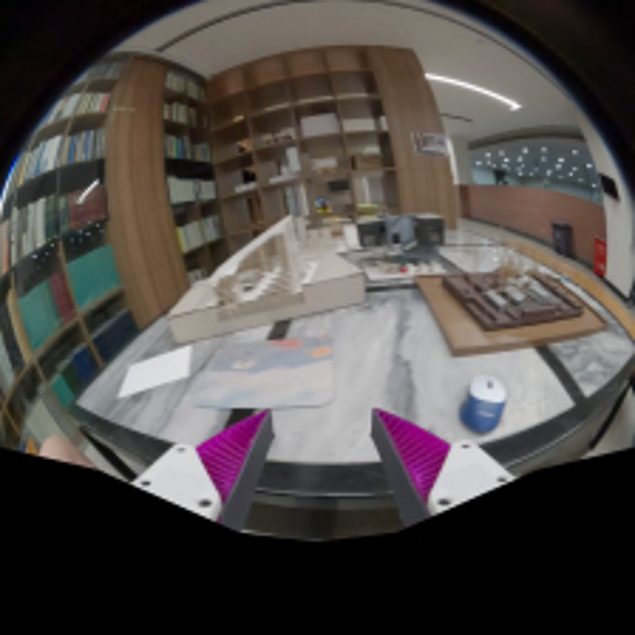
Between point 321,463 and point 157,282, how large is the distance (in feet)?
6.111

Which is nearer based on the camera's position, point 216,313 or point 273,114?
point 216,313

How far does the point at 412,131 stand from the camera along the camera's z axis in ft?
6.913

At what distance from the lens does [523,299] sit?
449 mm

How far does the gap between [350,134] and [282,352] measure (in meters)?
2.951

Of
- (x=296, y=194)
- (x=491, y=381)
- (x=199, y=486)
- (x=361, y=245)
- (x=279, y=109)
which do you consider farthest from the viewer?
(x=296, y=194)

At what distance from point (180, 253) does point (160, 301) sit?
550 mm

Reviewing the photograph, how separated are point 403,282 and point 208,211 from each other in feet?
9.325

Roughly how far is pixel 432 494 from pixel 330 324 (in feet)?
1.756

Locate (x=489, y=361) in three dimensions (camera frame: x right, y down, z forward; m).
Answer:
(0.315, 0.082, 0.372)

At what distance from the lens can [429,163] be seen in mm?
2256

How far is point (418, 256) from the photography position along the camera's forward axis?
2.670 feet

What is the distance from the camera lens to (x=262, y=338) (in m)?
0.580

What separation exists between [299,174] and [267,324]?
249.9cm

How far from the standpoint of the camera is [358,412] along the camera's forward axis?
1.113 ft

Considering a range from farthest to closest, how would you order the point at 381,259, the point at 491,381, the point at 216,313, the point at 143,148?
the point at 143,148
the point at 381,259
the point at 216,313
the point at 491,381

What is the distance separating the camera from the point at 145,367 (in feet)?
1.725

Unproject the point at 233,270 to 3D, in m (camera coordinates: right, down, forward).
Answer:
(-0.219, -0.120, 0.614)

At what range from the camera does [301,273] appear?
0.698 meters

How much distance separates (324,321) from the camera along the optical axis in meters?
0.615

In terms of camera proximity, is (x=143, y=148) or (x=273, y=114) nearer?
(x=143, y=148)

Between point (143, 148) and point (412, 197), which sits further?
point (412, 197)

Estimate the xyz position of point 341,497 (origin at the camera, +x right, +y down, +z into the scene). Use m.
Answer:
(0.026, 0.201, 0.221)
